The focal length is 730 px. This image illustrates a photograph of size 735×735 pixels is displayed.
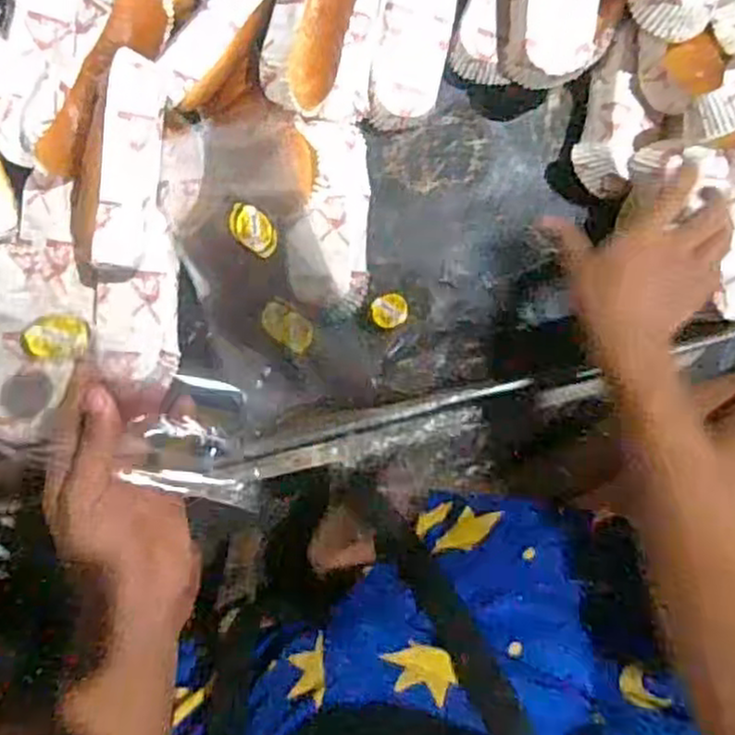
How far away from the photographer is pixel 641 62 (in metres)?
0.55

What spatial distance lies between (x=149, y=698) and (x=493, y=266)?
0.39 metres

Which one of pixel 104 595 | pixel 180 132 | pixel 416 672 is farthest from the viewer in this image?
pixel 180 132

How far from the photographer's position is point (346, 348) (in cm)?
56.1

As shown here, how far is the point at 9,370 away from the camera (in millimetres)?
489

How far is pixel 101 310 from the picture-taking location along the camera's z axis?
1.717 feet

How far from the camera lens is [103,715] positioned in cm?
34.4

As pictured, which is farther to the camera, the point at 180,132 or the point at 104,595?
the point at 180,132

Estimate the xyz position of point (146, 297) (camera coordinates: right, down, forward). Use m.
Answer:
(-0.164, -0.053, 0.524)

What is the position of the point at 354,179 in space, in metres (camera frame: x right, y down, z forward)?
(-0.011, -0.144, 0.535)

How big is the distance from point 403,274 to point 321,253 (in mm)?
84

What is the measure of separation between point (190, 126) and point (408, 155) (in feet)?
0.58

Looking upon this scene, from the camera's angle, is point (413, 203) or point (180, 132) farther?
point (413, 203)

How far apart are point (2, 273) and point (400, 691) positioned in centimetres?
36.1

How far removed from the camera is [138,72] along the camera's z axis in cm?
43.2

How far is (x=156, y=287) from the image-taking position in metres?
0.52

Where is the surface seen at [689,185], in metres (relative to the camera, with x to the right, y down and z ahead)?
(0.220, -0.128, 0.503)

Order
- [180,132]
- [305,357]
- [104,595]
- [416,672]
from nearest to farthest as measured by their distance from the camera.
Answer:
[104,595] → [416,672] → [180,132] → [305,357]

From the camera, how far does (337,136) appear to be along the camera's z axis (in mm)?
531

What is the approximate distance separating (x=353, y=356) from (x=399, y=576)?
16.1 cm

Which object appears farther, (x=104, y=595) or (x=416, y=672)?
(x=416, y=672)

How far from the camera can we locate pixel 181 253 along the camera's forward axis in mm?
547

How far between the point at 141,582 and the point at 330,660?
0.515ft
